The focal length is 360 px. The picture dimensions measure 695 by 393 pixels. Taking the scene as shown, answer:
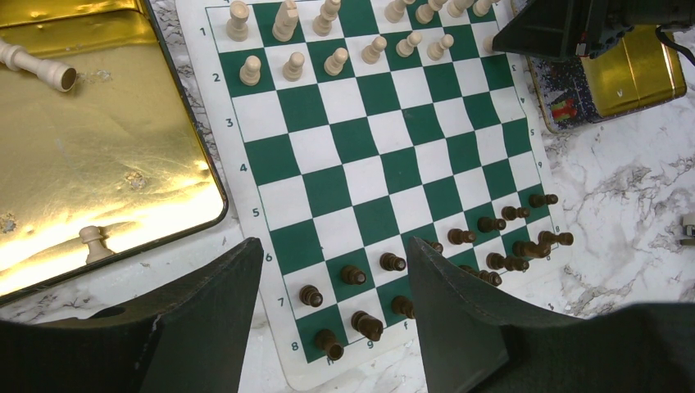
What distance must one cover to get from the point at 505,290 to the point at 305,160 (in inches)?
9.50

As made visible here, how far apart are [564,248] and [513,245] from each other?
7.6 centimetres

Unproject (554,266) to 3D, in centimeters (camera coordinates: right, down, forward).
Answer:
(22.4, 7.3, 38.9)

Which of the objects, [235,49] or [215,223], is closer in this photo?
[215,223]

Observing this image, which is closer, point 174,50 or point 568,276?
point 174,50

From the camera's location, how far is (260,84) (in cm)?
29.0

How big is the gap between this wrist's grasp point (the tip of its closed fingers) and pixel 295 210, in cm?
14.8

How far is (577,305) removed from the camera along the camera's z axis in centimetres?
39.7

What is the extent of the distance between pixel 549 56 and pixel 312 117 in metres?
0.216

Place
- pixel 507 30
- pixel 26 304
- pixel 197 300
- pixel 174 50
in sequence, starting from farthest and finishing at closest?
1. pixel 507 30
2. pixel 174 50
3. pixel 26 304
4. pixel 197 300

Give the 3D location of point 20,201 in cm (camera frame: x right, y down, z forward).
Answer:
(-21.3, 0.1, 22.7)

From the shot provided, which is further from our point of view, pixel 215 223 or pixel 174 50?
pixel 174 50

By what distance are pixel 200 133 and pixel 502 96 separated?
1.016ft

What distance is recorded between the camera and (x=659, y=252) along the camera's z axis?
455 millimetres

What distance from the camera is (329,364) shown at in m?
0.292

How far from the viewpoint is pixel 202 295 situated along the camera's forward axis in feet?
0.288

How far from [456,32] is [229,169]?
0.268 m

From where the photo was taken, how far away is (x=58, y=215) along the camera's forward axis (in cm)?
23.3

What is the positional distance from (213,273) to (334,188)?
0.678ft

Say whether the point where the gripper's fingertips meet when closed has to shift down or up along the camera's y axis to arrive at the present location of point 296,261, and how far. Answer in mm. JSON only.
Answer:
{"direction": "down", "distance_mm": 31}

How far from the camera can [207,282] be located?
0.094 meters

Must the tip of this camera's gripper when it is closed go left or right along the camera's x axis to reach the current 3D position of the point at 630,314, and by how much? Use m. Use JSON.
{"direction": "right", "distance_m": 0.037}

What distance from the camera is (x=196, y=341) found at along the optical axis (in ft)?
0.277

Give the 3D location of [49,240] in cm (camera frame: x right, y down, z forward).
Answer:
(-19.8, 2.6, 23.0)

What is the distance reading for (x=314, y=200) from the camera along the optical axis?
29.8cm

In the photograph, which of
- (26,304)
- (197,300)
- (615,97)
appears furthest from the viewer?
(615,97)

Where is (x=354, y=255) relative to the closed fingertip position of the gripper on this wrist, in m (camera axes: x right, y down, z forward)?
(0.010, 0.029, 0.157)
